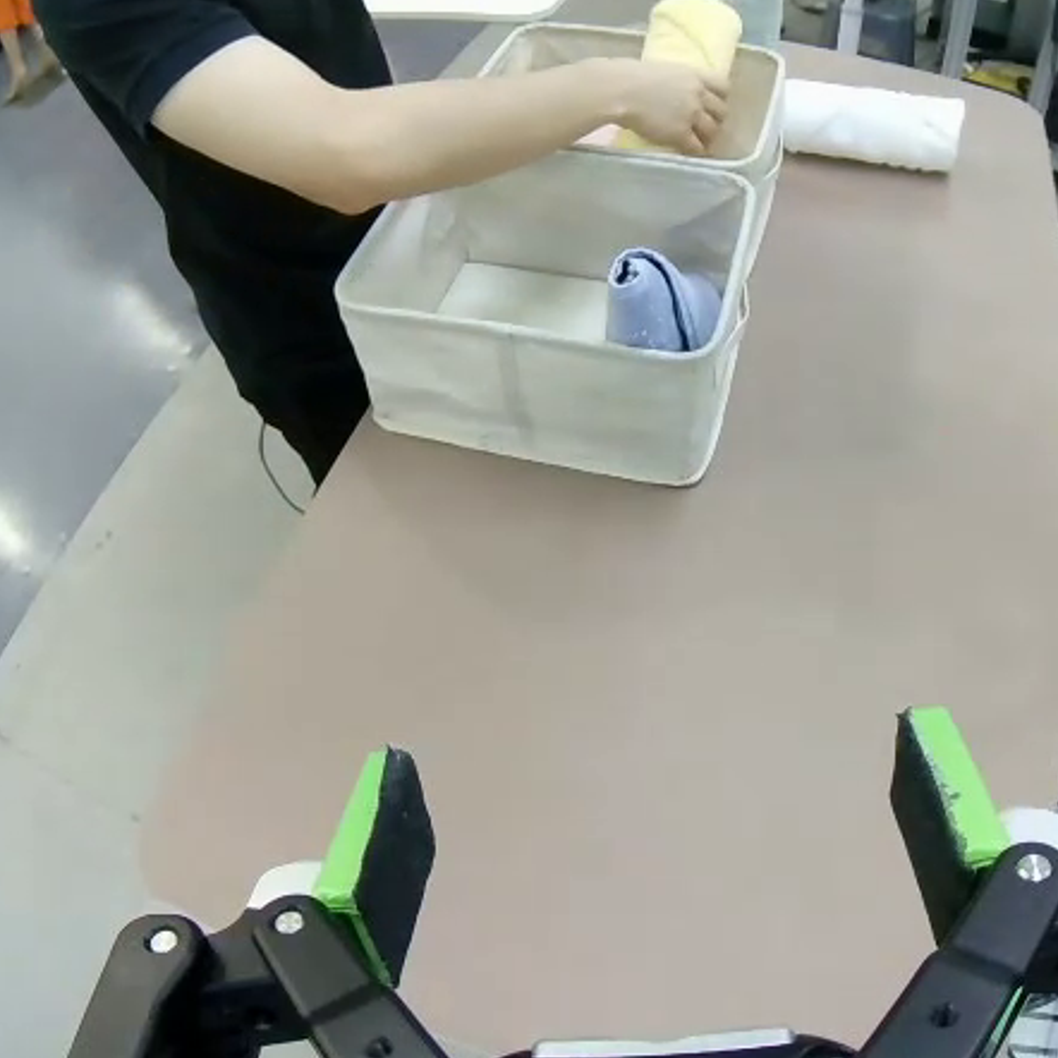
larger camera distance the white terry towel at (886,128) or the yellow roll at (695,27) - The white terry towel
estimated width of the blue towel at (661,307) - 5.9 centimetres
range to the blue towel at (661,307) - 55.2 centimetres
